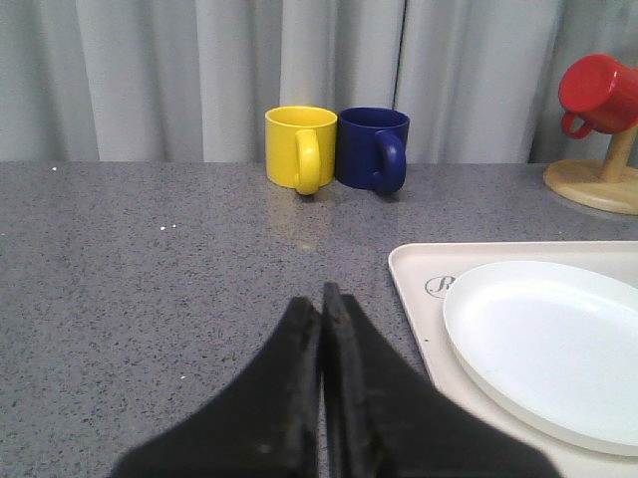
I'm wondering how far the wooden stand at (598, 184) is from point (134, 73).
That's roughly 0.596 m.

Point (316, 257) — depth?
Around 0.462 m.

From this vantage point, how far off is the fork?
I can't spot any fork.

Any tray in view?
Yes

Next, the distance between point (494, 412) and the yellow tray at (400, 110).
I can't spot any yellow tray.

